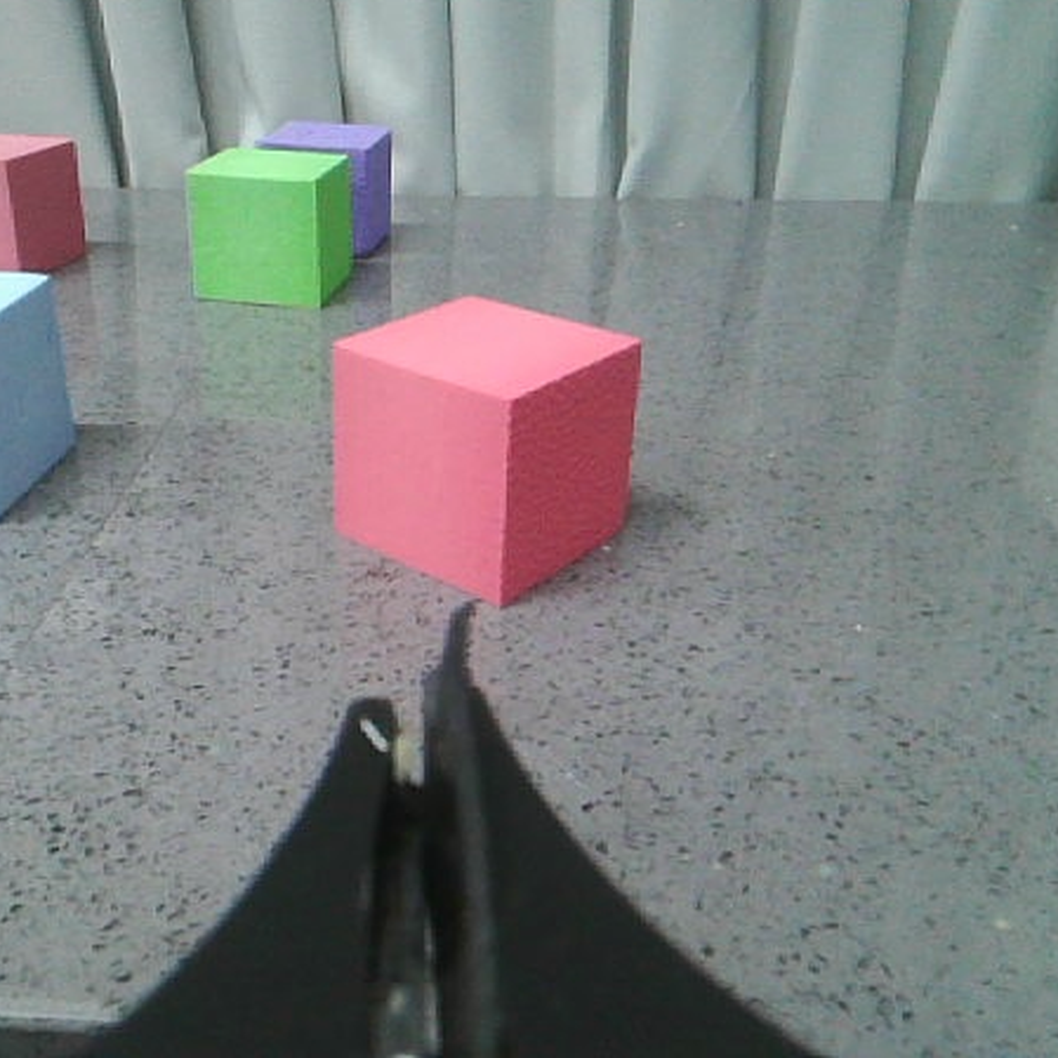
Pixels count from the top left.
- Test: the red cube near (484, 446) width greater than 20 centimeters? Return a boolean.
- false
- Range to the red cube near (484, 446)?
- approx. 28.9 centimeters
